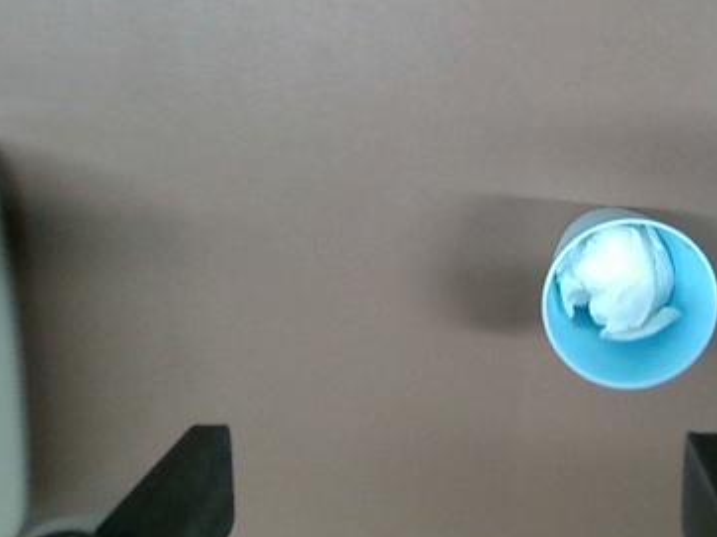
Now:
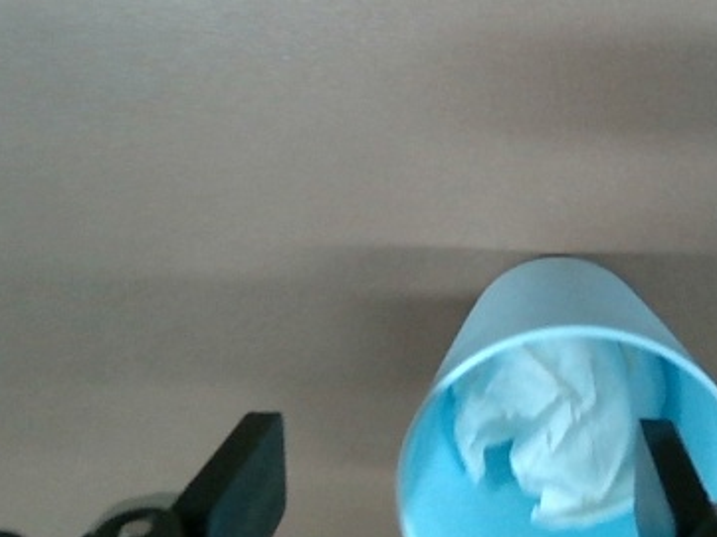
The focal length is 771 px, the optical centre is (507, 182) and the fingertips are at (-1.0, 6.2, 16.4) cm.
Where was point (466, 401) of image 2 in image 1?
[567, 274]
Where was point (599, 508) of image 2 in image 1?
[637, 330]
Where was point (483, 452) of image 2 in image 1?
[572, 306]
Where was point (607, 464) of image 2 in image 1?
[642, 309]
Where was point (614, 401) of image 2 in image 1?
[646, 278]
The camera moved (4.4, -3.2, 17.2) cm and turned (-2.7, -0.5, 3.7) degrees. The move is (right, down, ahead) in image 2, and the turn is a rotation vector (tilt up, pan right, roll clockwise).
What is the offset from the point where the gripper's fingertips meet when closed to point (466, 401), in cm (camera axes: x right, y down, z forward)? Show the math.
In image 1: (567, 274)
Lens distortion: small
Without the rotation = (567, 274) rotated by (2.7, 0.5, -3.7) degrees = (578, 233)
Disparity in y = 233 - 401 = -168 px
Pixels from centre = 233 - 182 = 51 px
Depth = (focal length × move down - pixels from centre × move ahead) / disparity = (771 × (-3.2) - 51 × 17.2) / (-168) = (-2467.2 - 877.2) / (-168) = -3344.4 / (-168) = 19.9 cm
Right of the camera = (x - centre x) × depth / focal length = (466 - 507) × 19.9 / 771 = -1.1 cm
Down from the camera = (y - centre y) × depth / focal length = (401 - 182) × 19.9 / 771 = 5.7 cm
Offset = (right, down, depth) - fingertips = (-1.1, 5.7, 19.9) - (-1.0, 6.2, 16.4) = (-0.1, -0.5, 3.5) cm
Between the fingers? no
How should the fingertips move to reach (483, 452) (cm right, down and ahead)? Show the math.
In image 1: (572, 306)
Lens distortion: small
Without the rotation = (572, 306) rotated by (2.7, 0.5, -3.7) degrees = (585, 264)
Disparity in y = 264 - 452 = -188 px
Pixels from centre = 264 - 182 = 82 px
Depth = (focal length × move down - pixels from centre × move ahead) / disparity = (771 × (-3.2) - 82 × 17.2) / (-188) = (-2467.2 - 1410.4) / (-188) = -3877.6 / (-188) = 20.6 cm
Right of the camera = (x - centre x) × depth / focal length = (483 - 507) × 20.6 / 771 = -0.6 cm
Down from the camera = (y - centre y) × depth / focal length = (452 - 182) × 20.6 / 771 = 7.2 cm
Offset = (right, down, depth) - fingertips = (-0.6, 7.2, 20.6) - (-1.0, 6.2, 16.4) = (0.4, 1.0, 4.2) cm
Between the fingers? no
